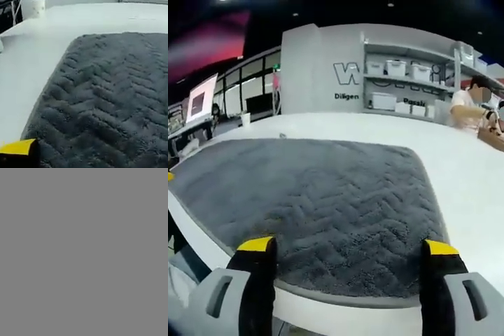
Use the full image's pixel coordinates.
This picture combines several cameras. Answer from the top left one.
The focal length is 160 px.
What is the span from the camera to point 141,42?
29.7 cm

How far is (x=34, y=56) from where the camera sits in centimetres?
29.2

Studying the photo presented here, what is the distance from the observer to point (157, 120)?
133 millimetres

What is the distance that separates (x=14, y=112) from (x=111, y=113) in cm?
10.5

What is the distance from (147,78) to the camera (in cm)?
19.0

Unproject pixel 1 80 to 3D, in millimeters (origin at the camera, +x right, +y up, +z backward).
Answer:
(-129, 3, -230)

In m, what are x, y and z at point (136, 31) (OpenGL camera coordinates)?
(0.129, 0.132, -0.379)

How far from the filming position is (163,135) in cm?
11.8

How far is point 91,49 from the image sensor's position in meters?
0.280

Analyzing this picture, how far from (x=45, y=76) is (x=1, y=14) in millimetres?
2533

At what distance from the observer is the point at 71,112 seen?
0.155 metres

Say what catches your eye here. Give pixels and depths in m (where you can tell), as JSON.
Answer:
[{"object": "grey towel", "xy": [165, 101], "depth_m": 0.153}, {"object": "white table", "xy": [80, 20]}]

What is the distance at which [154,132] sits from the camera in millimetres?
122

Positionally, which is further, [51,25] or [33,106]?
[51,25]

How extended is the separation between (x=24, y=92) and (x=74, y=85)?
0.066 metres

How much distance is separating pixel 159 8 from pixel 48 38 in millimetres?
714

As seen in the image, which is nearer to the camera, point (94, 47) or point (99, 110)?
point (99, 110)

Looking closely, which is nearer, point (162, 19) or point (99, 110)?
point (99, 110)
